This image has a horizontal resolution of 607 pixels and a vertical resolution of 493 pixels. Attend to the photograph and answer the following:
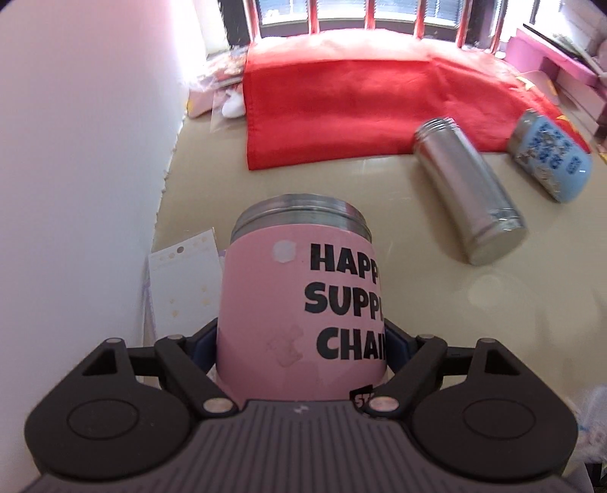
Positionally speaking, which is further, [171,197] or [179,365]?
[171,197]

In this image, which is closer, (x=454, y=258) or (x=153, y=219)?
(x=454, y=258)

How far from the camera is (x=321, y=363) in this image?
0.095 metres

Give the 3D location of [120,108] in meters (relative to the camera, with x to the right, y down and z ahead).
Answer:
(-0.183, -0.148, 0.216)

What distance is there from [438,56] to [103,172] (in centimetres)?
55.5

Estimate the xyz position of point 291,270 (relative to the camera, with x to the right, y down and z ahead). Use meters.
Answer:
(-0.003, 0.006, 0.107)

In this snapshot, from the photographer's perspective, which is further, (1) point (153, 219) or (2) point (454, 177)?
(1) point (153, 219)

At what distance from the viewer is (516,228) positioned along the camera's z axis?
179 millimetres

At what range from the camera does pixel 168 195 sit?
31.1 cm

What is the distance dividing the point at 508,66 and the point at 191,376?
0.894 meters

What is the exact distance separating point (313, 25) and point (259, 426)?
2.239ft

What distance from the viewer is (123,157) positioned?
0.229 meters

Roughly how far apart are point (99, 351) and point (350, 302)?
96mm

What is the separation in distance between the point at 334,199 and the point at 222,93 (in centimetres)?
37.8

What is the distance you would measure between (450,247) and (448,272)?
0.028 m

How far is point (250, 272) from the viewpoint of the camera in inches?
4.40

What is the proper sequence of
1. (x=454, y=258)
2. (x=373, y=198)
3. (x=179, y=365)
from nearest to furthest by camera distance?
1. (x=179, y=365)
2. (x=454, y=258)
3. (x=373, y=198)

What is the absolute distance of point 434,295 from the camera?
0.730ft

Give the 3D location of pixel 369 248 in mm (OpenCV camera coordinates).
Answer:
(31, -3, 127)

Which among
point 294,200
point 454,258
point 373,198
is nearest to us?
point 294,200

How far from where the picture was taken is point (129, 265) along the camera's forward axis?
0.225 m

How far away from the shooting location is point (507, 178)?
0.928 feet

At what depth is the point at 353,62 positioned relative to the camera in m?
0.359
